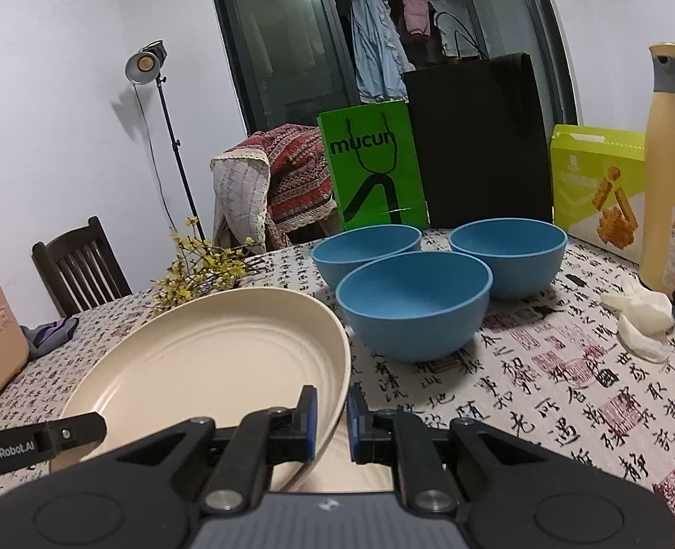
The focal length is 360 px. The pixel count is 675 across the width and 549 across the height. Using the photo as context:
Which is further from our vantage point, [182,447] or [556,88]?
[556,88]

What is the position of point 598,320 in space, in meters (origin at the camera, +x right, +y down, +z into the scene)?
(0.296, 0.044, 0.322)

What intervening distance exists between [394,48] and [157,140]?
1.912 metres

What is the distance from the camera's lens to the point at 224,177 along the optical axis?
4.162 ft

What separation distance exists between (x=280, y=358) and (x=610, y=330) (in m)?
0.348

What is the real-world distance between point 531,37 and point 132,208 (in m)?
2.996

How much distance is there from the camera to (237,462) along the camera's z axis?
64mm

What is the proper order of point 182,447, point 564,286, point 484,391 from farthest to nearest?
point 564,286
point 484,391
point 182,447

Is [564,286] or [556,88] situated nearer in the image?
[564,286]

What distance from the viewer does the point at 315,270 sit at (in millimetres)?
660

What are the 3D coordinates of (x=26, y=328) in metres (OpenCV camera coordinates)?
(-0.758, 0.105, 0.613)

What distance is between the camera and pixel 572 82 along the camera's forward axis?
81.14 inches

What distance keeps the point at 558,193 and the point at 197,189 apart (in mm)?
1830

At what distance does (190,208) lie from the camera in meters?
1.895

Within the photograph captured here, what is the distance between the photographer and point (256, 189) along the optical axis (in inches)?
45.87

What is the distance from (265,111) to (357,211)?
167.7 cm

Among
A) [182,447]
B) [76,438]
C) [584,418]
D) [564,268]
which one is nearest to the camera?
[182,447]

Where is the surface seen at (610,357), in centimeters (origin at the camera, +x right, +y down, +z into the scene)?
(26.7, 7.3, 26.5)

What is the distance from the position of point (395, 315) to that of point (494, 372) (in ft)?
0.456

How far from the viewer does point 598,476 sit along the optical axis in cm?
4.8

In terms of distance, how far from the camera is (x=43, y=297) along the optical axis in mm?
851

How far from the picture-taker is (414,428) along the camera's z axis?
3.29 inches

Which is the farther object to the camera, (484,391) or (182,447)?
(484,391)
